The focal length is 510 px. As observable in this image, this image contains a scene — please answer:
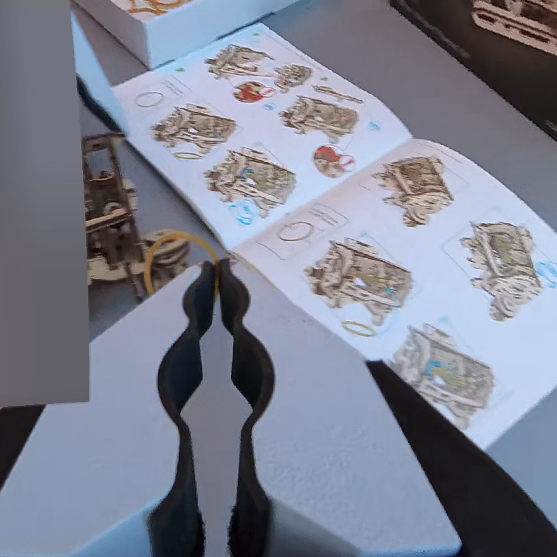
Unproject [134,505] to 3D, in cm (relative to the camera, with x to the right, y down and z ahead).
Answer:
(-2.0, 3.1, 6.6)

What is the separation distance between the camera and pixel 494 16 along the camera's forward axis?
13.44 inches

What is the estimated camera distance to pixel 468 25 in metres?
0.360

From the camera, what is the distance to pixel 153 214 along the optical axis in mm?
284

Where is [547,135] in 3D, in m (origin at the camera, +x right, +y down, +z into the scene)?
(0.161, -0.086, 0.343)

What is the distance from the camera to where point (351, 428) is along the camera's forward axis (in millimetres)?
83

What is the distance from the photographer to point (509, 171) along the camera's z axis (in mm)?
323

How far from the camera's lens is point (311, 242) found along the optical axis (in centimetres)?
26.6

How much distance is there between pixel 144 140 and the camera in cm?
30.7

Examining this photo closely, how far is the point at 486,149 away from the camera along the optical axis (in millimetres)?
332

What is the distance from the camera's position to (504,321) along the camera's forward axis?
26.0 centimetres
